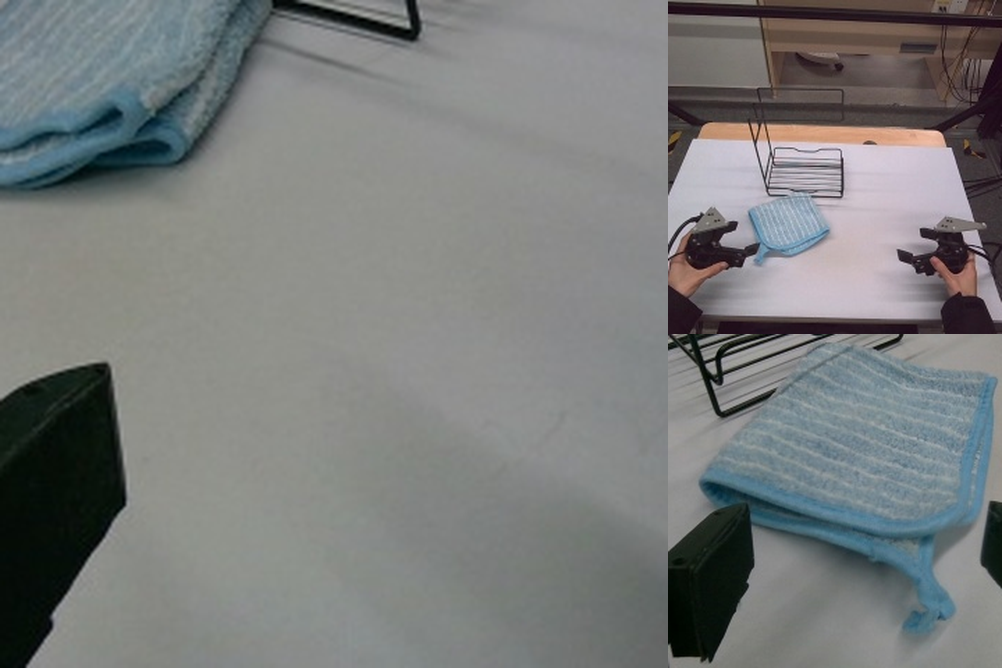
[request] Give me the range from the camera to the cloth at x=71, y=77. (in mm) Leave out the unit.
[reply] 281
[request] I want to know how far the surface at x=576, y=320 is from the camera. (in mm) Leave out the unit.
[reply] 161
[request] Less than 300 mm between the lens and the surface at x=189, y=405? Write 1 for yes and 0 for no.
[reply] 1
[request] the surface at x=168, y=115 vs the surface at x=652, y=423, which is further away
[reply] surface at x=168, y=115
[request] Quick check: how far is the surface at x=168, y=115 from the cloth at x=71, y=77 in mm? Leave out the unit.
[reply] 65
[request] What's farther from the viewpoint: the surface at x=453, y=192 or the surface at x=227, y=532?
[reply] surface at x=453, y=192
[request] distance camera the surface at x=288, y=192
(in mm) Leave out the unit.
[reply] 228
